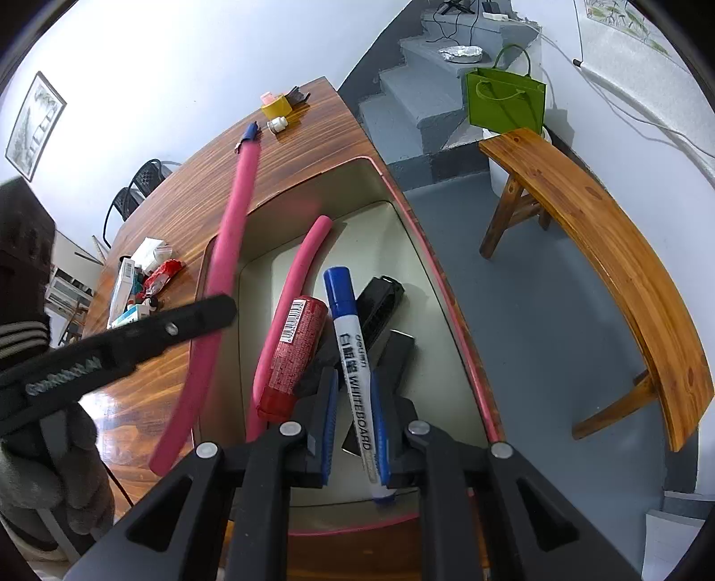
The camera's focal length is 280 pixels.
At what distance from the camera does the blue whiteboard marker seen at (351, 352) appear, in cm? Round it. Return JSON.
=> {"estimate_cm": 15}
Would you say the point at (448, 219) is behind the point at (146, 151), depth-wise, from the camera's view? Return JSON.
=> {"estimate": false}
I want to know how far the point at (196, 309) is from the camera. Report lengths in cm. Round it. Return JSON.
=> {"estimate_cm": 12}
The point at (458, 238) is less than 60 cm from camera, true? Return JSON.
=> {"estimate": false}
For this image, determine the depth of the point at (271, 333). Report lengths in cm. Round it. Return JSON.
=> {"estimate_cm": 21}
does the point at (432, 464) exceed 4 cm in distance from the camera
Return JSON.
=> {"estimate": true}
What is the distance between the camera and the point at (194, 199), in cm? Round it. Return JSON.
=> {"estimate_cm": 47}
